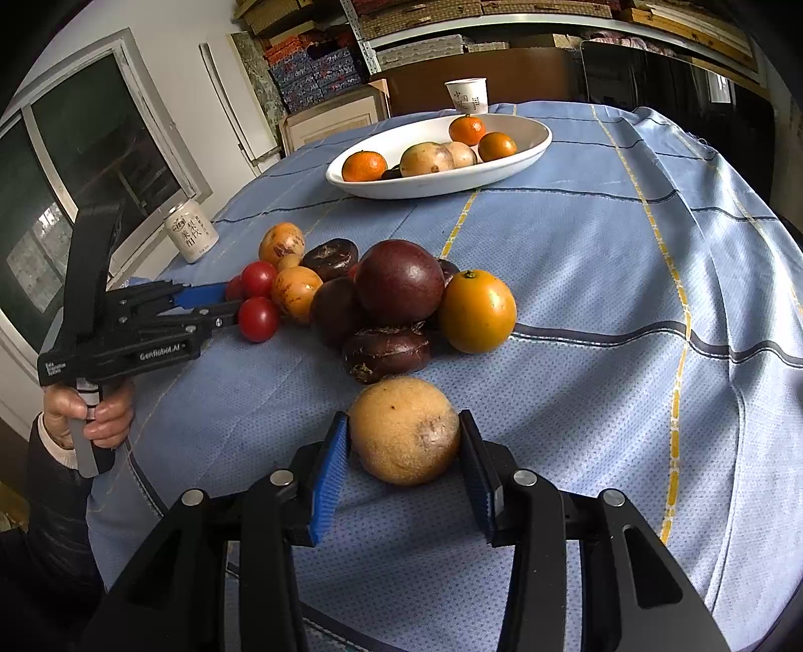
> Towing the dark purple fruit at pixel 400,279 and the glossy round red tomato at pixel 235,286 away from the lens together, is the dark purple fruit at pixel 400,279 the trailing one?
yes
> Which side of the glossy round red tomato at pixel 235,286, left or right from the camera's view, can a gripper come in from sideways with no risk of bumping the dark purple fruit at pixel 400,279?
left
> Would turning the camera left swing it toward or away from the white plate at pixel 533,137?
away from
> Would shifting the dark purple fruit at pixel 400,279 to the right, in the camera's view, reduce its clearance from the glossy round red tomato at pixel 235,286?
no
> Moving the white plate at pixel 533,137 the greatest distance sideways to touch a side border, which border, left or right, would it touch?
left
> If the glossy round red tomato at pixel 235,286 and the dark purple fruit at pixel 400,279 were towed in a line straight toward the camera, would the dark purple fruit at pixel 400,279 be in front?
yes
